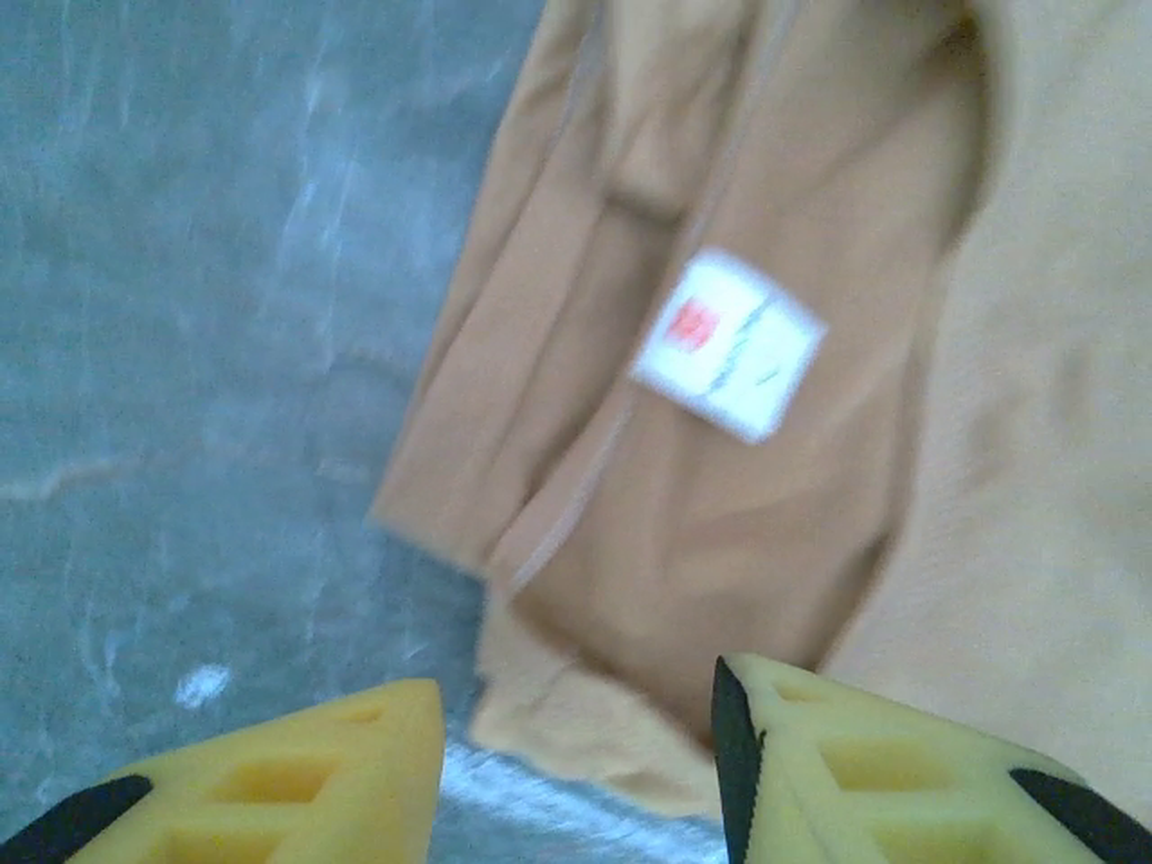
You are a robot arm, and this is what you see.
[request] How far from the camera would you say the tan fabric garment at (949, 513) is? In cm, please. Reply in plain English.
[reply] About 17.3 cm from the camera.
